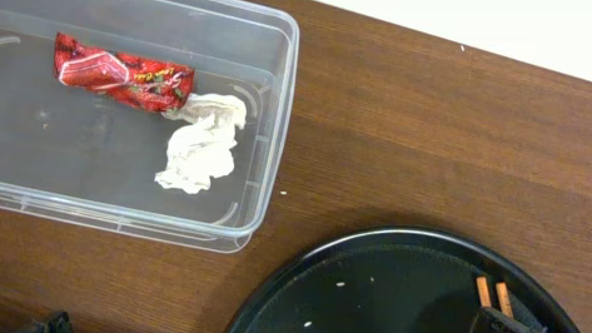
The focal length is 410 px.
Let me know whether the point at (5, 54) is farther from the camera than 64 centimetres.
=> no
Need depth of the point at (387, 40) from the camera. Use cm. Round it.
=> approx. 48 centimetres
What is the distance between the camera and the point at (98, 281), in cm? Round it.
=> approx. 34 centimetres
